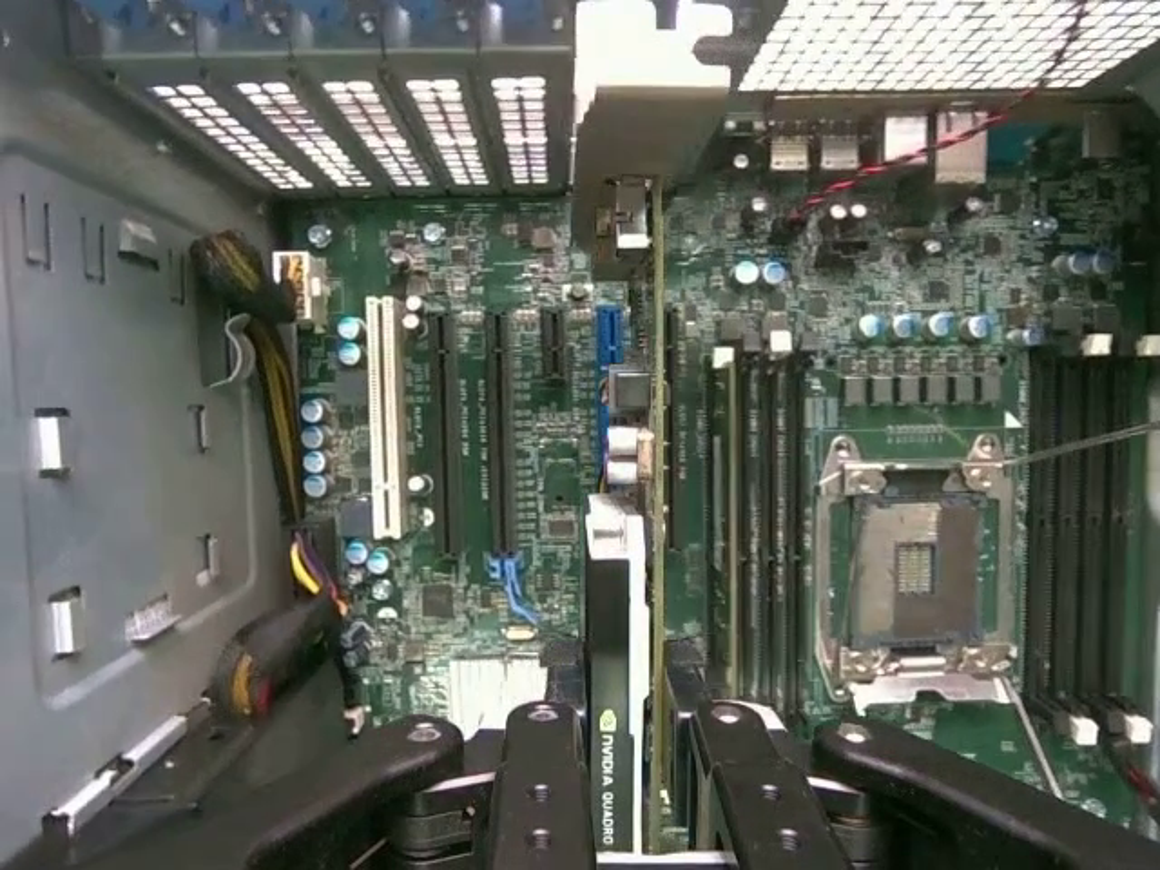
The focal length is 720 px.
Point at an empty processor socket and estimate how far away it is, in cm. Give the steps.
Location: (916, 571)
Opposite edges: (910, 457), (916, 672)
Apparent size = √((916 − 910)² + (672 − 457)²) = 215 px
Physical size ≈ 8.3 cm
Depth = focal length × physical size / apparent size = 720 × 8.3 / 215 = 27.8 cm
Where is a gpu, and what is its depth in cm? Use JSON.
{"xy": [617, 599], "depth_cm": 13.2}
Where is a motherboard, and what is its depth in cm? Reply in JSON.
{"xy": [472, 236], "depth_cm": 26.4}
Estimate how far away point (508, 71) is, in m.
0.17
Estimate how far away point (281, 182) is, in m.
0.24
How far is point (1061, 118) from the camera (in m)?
0.25
